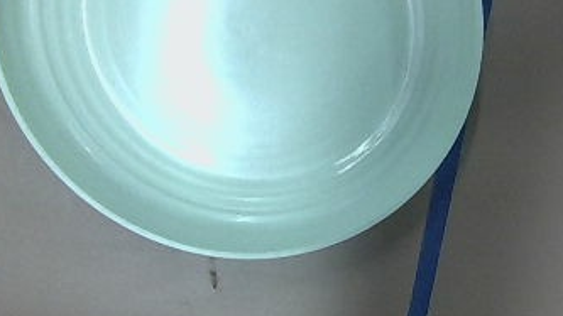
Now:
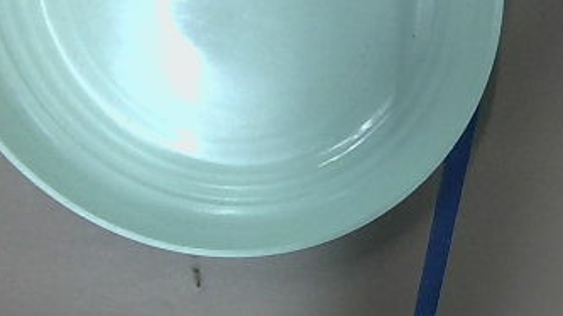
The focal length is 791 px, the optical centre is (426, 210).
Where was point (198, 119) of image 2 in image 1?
[219, 139]
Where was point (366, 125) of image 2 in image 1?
[364, 145]
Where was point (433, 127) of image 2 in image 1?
[423, 147]
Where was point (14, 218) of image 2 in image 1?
[55, 226]
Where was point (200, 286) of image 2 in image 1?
[216, 287]
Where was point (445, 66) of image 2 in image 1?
[433, 94]
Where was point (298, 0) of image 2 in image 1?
[307, 37]
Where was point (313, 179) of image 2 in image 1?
[318, 193]
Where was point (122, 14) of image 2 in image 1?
[155, 48]
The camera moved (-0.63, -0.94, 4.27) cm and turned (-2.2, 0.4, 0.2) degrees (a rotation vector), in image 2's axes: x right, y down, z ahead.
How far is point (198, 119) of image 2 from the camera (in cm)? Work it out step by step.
In image 1: (219, 139)
Lens distortion: small
Without the rotation = (219, 139) rotated by (2.2, -0.4, -0.2) degrees = (212, 109)
Disparity in x = 212 - 198 = 14 px
Pixels from centre = 212 - 426 = -214 px
Depth = (focal length * move right - pixels from centre * move ahead) / disparity = (791 * (-0.63) - (-214) * 4.27) / 14 = (-498.33 - (-913.78)) / 14 = 415.45 / 14 = 29.7 cm
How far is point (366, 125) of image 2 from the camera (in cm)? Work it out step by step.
In image 1: (364, 145)
Lens distortion: small
Without the rotation = (364, 145) rotated by (2.2, -0.4, -0.2) degrees = (358, 114)
Disparity in y = 114 - 125 = -11 px
Pixels from centre = 114 - 210 = -96 px
Depth = (focal length * move down - pixels from centre * move ahead) / disparity = (791 * (-0.94) - (-96) * 4.27) / (-11) = (-743.54 - (-409.92)) / (-11) = -333.62 / (-11) = 30.3 cm
